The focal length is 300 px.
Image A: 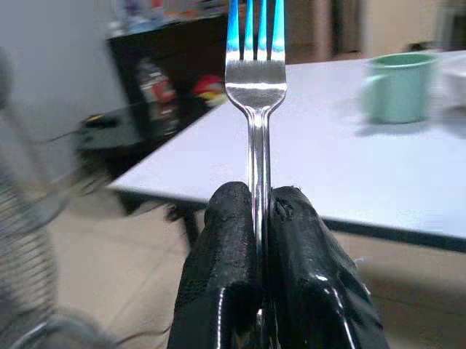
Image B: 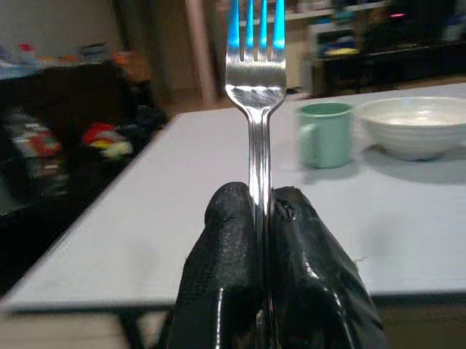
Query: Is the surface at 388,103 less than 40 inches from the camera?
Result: yes
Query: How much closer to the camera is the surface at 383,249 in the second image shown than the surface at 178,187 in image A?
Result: 5 inches
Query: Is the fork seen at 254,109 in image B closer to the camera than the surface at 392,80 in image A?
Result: yes
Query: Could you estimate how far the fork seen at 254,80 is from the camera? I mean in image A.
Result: ~5 inches
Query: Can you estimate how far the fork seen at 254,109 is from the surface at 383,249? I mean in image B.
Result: ~8 inches
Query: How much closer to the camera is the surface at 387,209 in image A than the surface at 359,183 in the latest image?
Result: 4 inches
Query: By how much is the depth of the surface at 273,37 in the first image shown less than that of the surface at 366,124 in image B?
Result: 11 inches
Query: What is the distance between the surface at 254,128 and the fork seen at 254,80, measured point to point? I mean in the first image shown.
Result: ~1 inch
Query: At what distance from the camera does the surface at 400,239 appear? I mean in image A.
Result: ~10 inches
